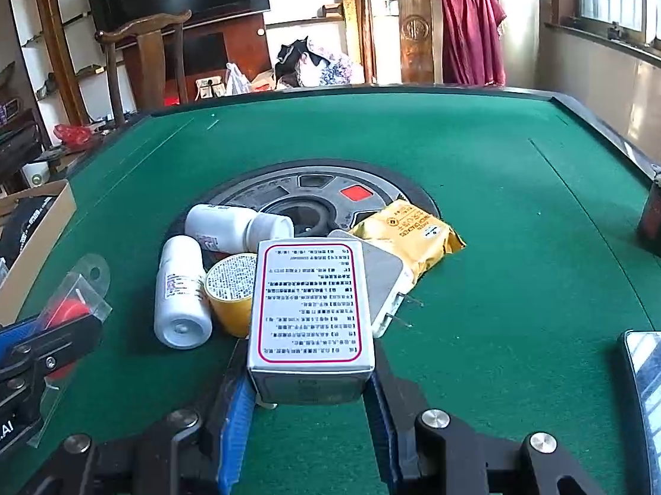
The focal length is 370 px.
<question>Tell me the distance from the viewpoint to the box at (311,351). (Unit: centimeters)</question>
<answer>around 9.5 cm</answer>
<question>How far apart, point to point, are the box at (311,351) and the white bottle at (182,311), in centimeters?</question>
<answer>around 11.9 cm</answer>
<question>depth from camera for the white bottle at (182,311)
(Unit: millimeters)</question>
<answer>around 191 mm</answer>
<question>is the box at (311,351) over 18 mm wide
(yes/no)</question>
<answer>yes</answer>
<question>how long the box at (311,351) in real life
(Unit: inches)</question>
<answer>around 2.0 in</answer>
